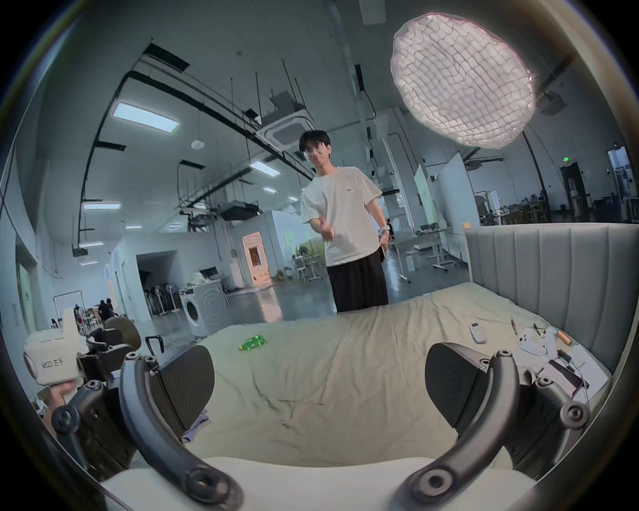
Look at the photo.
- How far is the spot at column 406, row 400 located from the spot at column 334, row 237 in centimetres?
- approx. 96.6 cm
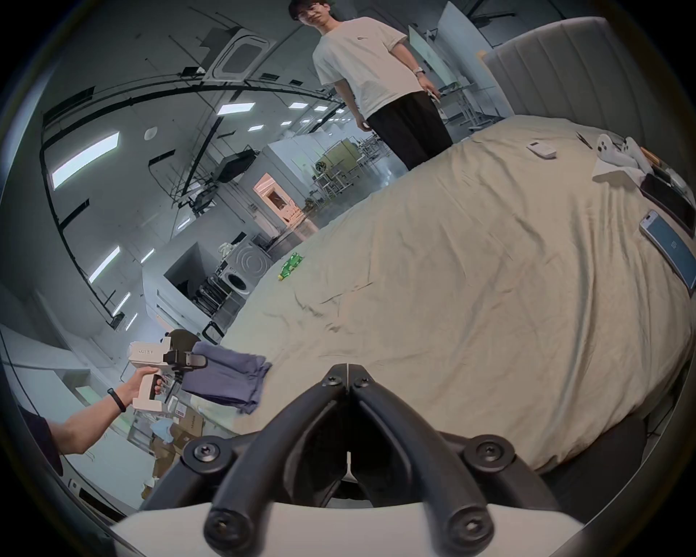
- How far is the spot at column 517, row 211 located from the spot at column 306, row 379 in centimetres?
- approx. 53.3 cm
